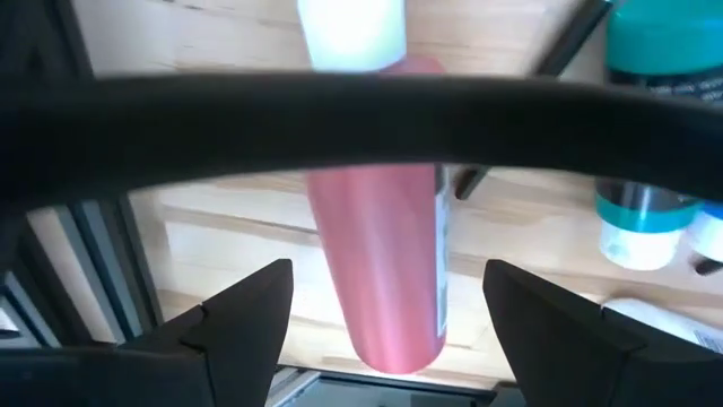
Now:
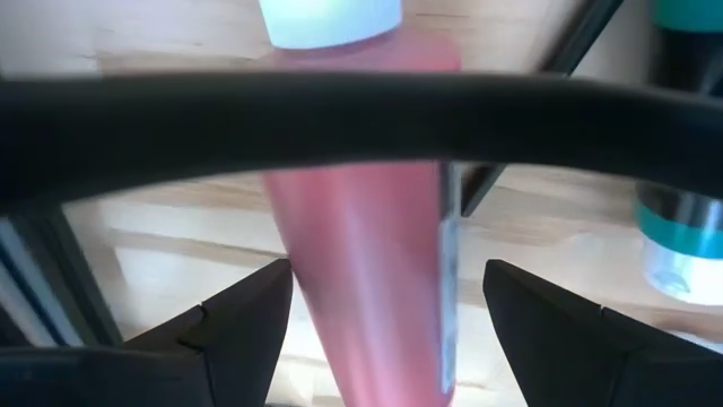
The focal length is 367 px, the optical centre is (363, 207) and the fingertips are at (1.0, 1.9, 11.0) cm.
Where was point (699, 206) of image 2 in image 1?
[637, 193]
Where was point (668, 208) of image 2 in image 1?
[616, 196]
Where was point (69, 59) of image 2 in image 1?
[147, 65]
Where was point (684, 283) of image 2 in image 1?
[626, 253]
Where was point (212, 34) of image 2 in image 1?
[270, 51]
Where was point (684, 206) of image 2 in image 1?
[626, 194]
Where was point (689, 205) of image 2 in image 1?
[630, 193]
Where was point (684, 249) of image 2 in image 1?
[626, 226]
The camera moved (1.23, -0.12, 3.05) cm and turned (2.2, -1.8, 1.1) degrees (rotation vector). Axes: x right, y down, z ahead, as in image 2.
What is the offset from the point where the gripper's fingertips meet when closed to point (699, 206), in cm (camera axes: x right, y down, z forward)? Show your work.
In image 1: (637, 193)
Lens distortion: small
Without the rotation = (637, 193) rotated by (-2.2, 1.8, -1.1) degrees = (655, 201)
Parallax in x = 655 - 699 = -44 px
Pixels from centre = 655 - 363 = 292 px
Depth = (focal length * move right - pixels from centre * move ahead) / parallax = (367 * 1.23 - 292 * 3.05) / (-44) = (451.41 - 890.6) / (-44) = -439.19 / (-44) = 10.0 cm
Right of the camera = (x - centre x) * depth / focal length = (699 - 363) * 10.0 / 367 = 9.2 cm
Down from the camera = (y - centre y) * depth / focal length = (206 - 207) * 10.0 / 367 = 0.0 cm
Offset = (right, down, depth) - fingertips = (9.2, 0.0, 10.0) - (1.0, 1.9, 11.0) = (8.2, -1.9, -1.0) cm
Between the fingers? no
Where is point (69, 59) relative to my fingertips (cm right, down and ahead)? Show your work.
In image 1: (147, 65)
Lens distortion: small
Without the rotation = (147, 65) rotated by (-2.2, 1.8, -1.1) degrees = (163, 87)
Parallax in x = 163 - 69 = 94 px
Pixels from centre = 163 - 363 = -200 px
Depth = (focal length * move right - pixels from centre * move ahead) / parallax = (367 * 1.23 - (-200) * 3.05) / 94 = (451.41 - (-610)) / 94 = 1061.41 / 94 = 11.3 cm
Right of the camera ~ -9.2 cm
Down from the camera ~ -4.6 cm
Offset = (right, down, depth) - fingertips = (-9.2, -4.6, 11.3) - (1.0, 1.9, 11.0) = (-10.2, -6.5, 0.3) cm
Between the fingers? no
